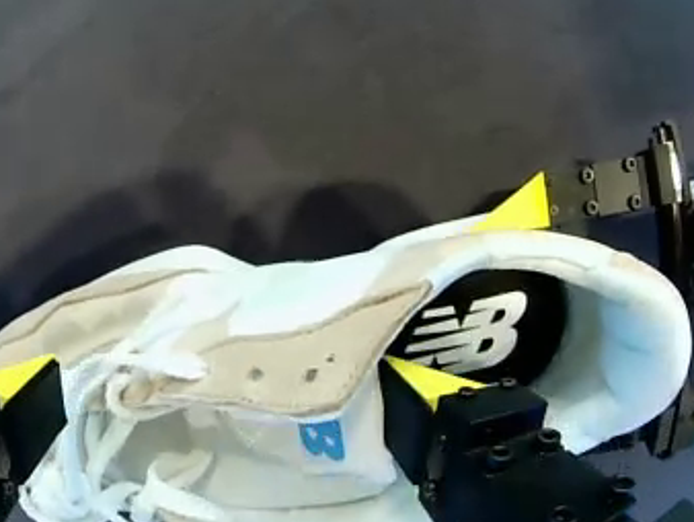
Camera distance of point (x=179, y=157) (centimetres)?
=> Approx. 19.3 cm
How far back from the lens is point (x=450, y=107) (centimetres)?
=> Approx. 20.7 cm
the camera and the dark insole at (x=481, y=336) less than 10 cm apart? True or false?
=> False
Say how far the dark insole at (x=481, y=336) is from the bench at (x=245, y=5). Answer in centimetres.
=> Approx. 19.5 cm
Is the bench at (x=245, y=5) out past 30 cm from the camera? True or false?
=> False
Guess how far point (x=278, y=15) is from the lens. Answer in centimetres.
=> Approx. 19.7 cm
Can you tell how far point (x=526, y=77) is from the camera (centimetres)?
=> Approx. 21.2 cm
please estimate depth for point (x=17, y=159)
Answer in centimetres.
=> Approx. 18.2 cm
